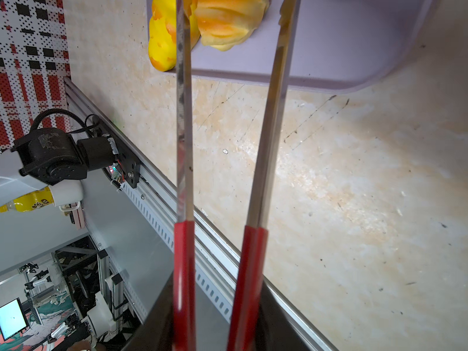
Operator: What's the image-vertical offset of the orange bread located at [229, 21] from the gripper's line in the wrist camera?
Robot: up by 4.6 inches
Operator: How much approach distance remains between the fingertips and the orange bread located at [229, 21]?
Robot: 4.9 inches
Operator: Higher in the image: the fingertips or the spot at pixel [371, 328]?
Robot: the fingertips
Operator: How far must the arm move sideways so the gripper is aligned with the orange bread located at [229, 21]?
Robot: right by 0.5 inches
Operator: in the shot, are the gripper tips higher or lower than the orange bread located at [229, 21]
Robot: lower
